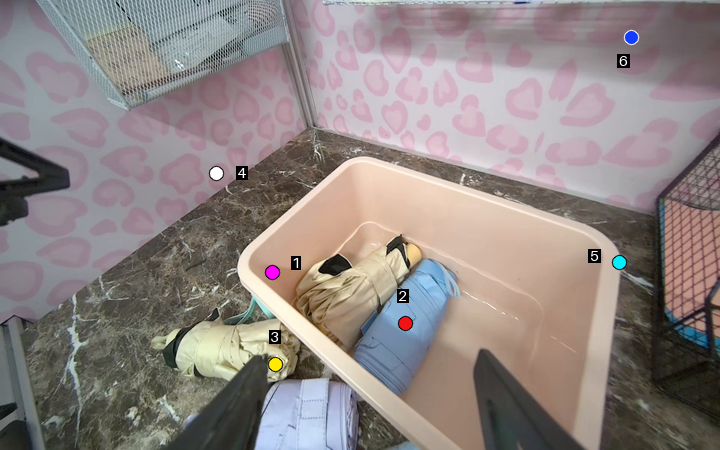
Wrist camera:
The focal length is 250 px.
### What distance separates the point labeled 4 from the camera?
I'd say 62.7 cm.

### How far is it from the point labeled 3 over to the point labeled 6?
Around 59.4 cm.

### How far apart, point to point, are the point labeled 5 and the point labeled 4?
Roughly 71.9 cm.

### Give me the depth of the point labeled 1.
Maybe 27.8 cm.

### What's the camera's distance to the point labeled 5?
Roughly 19.8 cm from the viewpoint.

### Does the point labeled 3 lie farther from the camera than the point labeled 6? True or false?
false

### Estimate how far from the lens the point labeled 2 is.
The depth is 28.8 cm.

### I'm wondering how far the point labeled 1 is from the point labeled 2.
Somewhere around 15.9 cm.

